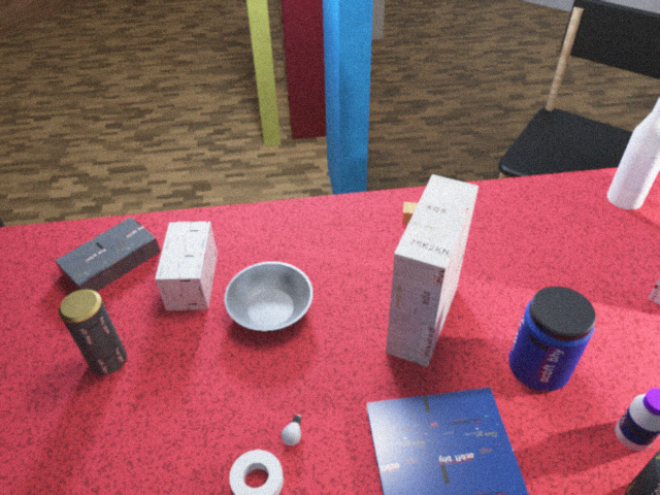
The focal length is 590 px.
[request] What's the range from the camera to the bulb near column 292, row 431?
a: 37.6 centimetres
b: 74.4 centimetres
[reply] b
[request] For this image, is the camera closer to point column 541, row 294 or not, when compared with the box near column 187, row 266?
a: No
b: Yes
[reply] b
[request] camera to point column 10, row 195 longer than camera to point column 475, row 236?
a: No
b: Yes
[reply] b
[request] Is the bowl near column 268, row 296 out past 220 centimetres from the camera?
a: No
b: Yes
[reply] a
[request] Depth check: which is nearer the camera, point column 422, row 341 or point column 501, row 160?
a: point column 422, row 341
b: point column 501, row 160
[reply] a
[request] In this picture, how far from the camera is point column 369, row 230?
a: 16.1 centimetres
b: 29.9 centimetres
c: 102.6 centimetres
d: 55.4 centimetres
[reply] c
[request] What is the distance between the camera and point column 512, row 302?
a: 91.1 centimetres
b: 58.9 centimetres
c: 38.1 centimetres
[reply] a
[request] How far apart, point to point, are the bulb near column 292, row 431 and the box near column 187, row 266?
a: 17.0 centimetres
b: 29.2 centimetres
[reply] b
